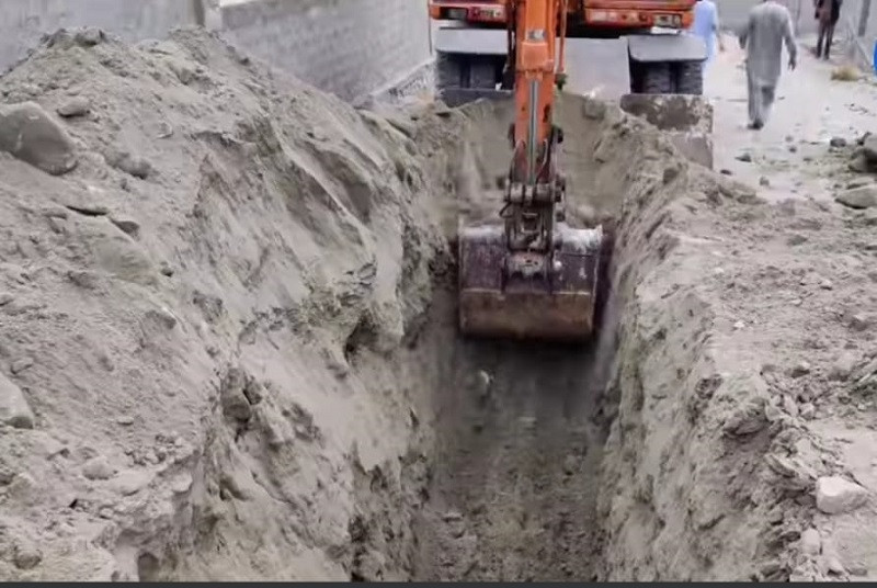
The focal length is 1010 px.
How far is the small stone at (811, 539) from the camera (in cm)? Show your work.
Opposite edges: (810, 527), (811, 555)
Actual size ≈ 8.4 cm
Size in the image = √((811 - 810)² + (555 - 527)²) = 28 px
Depth = focal length × actual size / size in the image = 1010 × 8.4 / 28 = 303.0 cm
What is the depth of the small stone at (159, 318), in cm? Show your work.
Opposite edges: (148, 310), (176, 324)
Actual size ≈ 12.1 cm
Size in the image = √((176 - 148)² + (324 - 310)²) = 31 px
Depth = focal length × actual size / size in the image = 1010 × 12.1 / 31 = 394.2 cm
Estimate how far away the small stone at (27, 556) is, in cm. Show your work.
Opposite edges: (29, 539), (29, 569)
Actual size ≈ 7.9 cm
Size in the image = 569 - 539 = 30 px
Depth = focal length × actual size / size in the image = 1010 × 7.9 / 30 = 266.0 cm
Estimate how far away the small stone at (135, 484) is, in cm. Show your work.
Opposite edges: (113, 487), (153, 475)
Actual size ≈ 12.9 cm
Size in the image = √((153 - 113)² + (487 - 475)²) = 42 px
Depth = focal length × actual size / size in the image = 1010 × 12.9 / 42 = 310.2 cm
